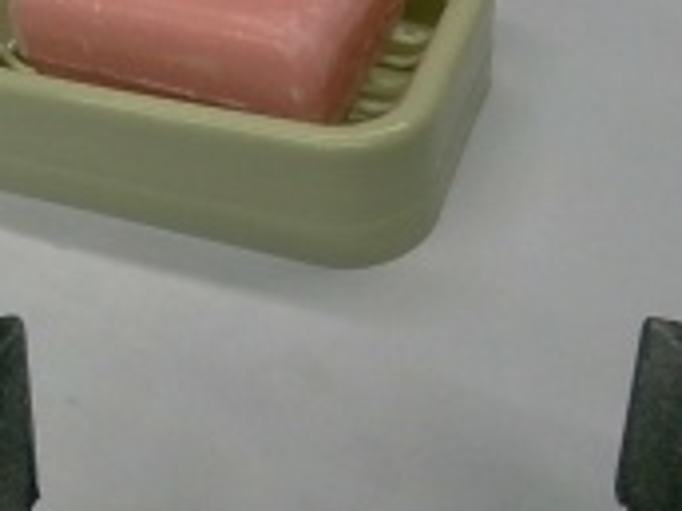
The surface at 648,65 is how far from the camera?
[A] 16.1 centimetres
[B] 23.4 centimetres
[B]
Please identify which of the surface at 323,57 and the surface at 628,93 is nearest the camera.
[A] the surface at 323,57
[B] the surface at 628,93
[A]
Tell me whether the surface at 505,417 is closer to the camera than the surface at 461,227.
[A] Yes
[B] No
[A]
